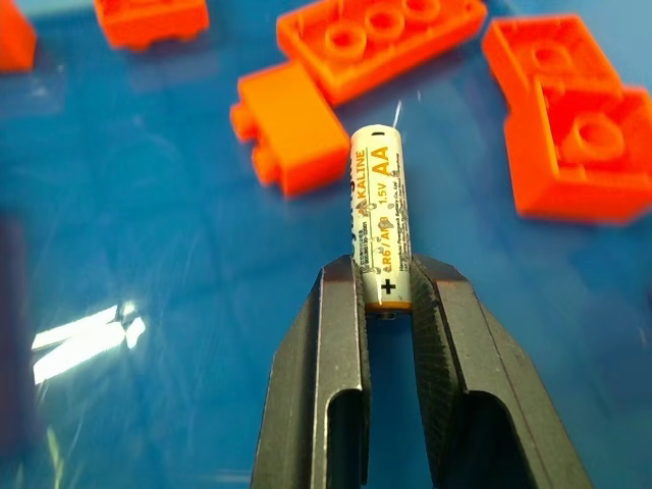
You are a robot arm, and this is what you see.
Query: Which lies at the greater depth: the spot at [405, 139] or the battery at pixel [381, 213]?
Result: The spot at [405, 139].
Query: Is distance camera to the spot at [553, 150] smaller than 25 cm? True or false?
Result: True.
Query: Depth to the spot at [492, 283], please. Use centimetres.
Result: 11 cm.
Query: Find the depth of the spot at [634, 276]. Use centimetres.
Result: 11 cm.
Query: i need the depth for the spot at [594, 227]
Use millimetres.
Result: 120 mm.
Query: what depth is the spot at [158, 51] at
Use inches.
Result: 6 in.
